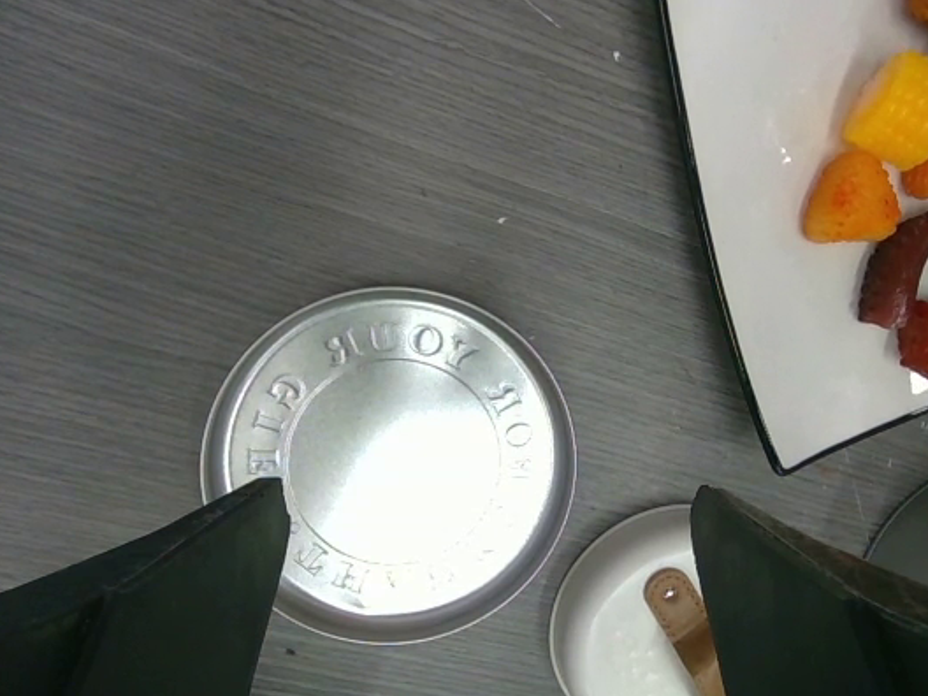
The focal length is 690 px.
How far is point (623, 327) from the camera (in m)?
0.27
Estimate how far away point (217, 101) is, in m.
0.23
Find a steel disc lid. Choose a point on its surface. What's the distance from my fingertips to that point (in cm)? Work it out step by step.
Where the fingertips would meet: pixel (487, 496), depth ~ 14.9 cm
Steel disc lid: pixel (410, 422), depth ~ 26.6 cm
Ahead = object depth - fingertip depth = 26.6 - 14.9 = 11.7 cm
Right of the fingertips ~ -3.1 cm
Down from the fingertips ~ -1.5 cm
Straight-line distance = sqrt(ahead**2 + right**2 + down**2) = sqrt(11.7**2 + (-3.1)**2 + (-1.5)**2) = 12.2 cm
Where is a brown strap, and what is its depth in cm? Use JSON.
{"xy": [675, 600], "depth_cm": 27.1}
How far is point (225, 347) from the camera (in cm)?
24.9
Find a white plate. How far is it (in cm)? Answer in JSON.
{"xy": [624, 677], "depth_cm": 27.5}
